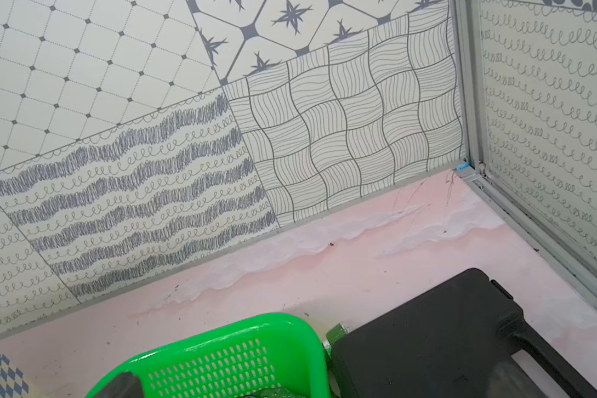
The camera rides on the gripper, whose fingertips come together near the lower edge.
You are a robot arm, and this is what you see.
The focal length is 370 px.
**How far across, left or right, is the black case at (415, 363) from the jaws, in centimeters? Reply in plain English.**
Centering the tool tip on the black case at (415, 363) calls for a sideways translation of 9.6 centimeters right.

**Camera distance of the green basket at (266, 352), in centimeters? Reply in plain English.**
The distance from the camera to the green basket is 39.8 centimeters.

**what's the side-to-side gap from the fingers to the green basket
(in centimeters) Reply in plain English.**
With respect to the gripper tips, the lateral displacement of the green basket is 5.0 centimeters left.

**find the forward offset of the black case at (415, 363) from the fingertips along the tool axis
(in centimeters) Reply in plain English.**
Projected onto the approach axis, the distance from the fingertips to the black case at (415, 363) comes to 17.0 centimeters.

